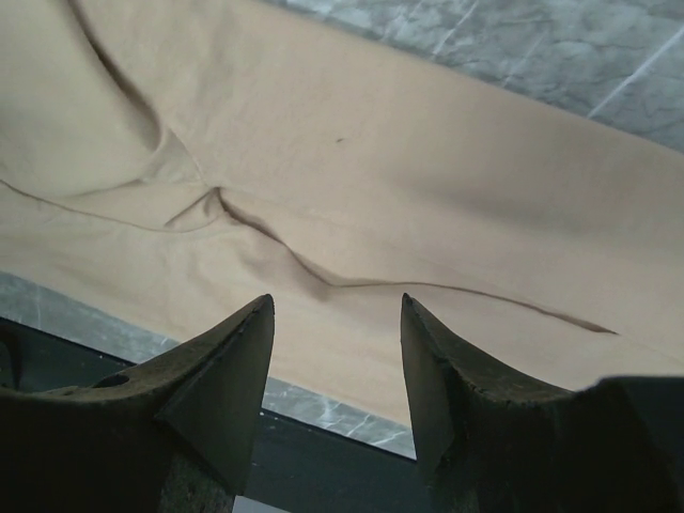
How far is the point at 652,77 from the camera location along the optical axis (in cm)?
18.5

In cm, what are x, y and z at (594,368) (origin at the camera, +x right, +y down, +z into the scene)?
(15.3, 7.1, 26.1)

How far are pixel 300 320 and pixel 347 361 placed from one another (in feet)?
0.148

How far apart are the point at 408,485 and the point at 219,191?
10.90 inches

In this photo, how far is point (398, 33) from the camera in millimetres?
194

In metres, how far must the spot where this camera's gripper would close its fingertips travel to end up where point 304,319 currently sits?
0.134

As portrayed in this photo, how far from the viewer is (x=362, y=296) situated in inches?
10.42

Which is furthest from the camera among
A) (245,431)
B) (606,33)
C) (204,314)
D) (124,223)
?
(204,314)

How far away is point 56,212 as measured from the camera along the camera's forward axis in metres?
0.277

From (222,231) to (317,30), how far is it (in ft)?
0.400

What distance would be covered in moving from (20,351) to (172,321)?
0.162m

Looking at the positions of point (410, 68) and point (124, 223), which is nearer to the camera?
point (410, 68)

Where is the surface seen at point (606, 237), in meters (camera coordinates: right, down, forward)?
(0.136, -0.009, 0.221)

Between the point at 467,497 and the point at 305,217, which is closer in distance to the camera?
the point at 467,497

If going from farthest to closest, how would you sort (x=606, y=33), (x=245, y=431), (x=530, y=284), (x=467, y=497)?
1. (x=530, y=284)
2. (x=606, y=33)
3. (x=245, y=431)
4. (x=467, y=497)

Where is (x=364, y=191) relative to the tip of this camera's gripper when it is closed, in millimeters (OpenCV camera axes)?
(13, -52, 80)

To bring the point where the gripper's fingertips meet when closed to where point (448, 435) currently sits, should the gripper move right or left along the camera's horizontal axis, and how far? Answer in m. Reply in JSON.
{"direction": "right", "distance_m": 0.023}

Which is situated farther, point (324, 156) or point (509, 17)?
point (324, 156)

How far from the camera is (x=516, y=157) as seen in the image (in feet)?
0.684

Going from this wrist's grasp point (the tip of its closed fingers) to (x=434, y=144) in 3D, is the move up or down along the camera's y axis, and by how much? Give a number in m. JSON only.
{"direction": "up", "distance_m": 0.074}

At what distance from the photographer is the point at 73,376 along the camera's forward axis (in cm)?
35.3

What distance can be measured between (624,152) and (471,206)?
0.075m

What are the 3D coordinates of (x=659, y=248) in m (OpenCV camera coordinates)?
(0.163, -0.003, 0.219)

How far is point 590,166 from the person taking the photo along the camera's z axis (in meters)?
0.205

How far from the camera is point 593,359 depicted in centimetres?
25.8

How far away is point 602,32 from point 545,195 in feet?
0.246

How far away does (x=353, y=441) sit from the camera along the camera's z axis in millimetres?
334
